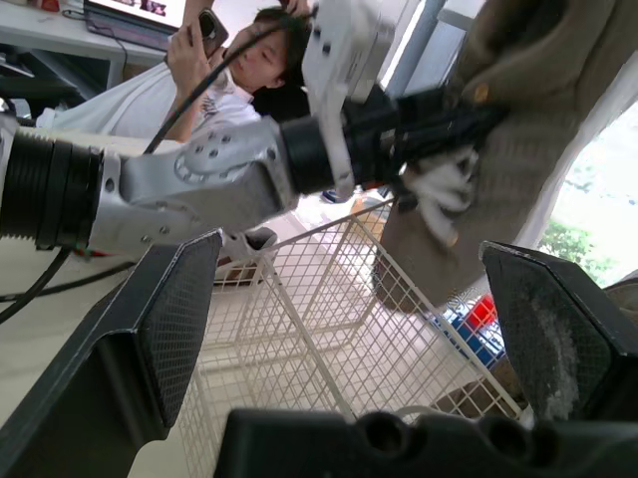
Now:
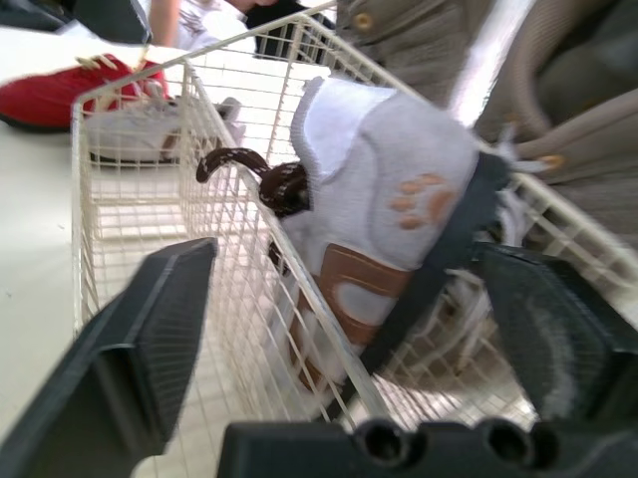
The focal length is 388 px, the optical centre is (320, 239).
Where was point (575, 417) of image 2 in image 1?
on the gripper
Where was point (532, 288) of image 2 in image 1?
on the gripper
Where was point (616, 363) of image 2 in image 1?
on the gripper
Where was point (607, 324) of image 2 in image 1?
on the gripper
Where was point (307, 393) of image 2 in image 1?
out of view
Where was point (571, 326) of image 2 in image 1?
on the gripper
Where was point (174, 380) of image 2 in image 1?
on the gripper
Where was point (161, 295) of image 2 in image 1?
on the gripper
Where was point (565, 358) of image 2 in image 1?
on the gripper
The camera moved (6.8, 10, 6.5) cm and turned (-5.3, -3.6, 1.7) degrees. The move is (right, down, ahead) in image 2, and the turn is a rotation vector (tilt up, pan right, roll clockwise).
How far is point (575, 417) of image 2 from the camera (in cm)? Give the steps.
In image 1: it moves with the camera, so can't triangulate
Depth by eye ≈ 6.5 cm
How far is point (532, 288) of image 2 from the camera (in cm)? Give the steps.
In image 1: it moves with the camera, so can't triangulate
Depth by eye ≈ 7.7 cm
